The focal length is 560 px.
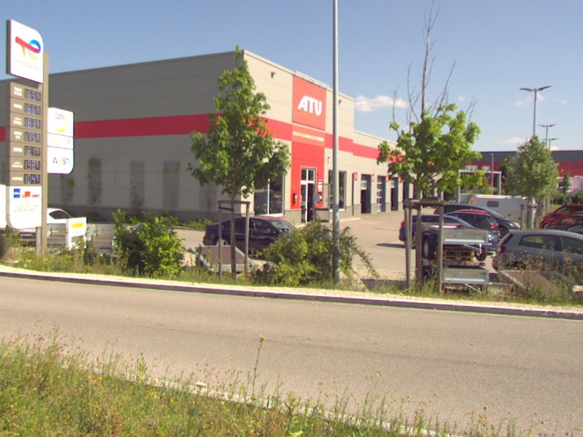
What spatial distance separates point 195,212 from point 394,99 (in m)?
19.6

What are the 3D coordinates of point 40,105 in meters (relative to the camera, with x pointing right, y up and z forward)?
(-7.01, 3.08, 15.00)

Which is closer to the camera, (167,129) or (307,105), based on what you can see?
(167,129)

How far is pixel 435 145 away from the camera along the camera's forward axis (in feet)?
36.9

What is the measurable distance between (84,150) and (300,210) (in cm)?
1377

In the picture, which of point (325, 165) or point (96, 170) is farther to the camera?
point (325, 165)

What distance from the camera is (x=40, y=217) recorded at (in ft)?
50.0

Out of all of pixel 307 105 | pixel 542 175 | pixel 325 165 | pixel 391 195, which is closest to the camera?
pixel 542 175

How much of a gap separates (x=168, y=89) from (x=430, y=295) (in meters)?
23.0

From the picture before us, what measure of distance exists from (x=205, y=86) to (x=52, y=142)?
47.5ft

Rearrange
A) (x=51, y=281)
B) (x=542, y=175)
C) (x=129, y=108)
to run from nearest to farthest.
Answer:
(x=51, y=281)
(x=542, y=175)
(x=129, y=108)

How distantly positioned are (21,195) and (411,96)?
10243 millimetres

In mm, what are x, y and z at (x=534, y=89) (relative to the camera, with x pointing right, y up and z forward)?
(12932, 6746, 31502)

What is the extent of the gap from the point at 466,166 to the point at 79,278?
7.82m

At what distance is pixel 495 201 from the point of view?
42377 millimetres

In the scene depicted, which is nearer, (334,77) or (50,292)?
(50,292)

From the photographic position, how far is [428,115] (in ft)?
35.2

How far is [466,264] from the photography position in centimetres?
1508

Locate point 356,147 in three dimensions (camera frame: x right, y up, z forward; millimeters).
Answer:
(5469, 5884, 48478)

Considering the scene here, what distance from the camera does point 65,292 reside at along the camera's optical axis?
9.69 meters

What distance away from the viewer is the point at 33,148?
48.0 ft

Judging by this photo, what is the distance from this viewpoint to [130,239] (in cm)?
1384

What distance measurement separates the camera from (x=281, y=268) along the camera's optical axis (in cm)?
1112
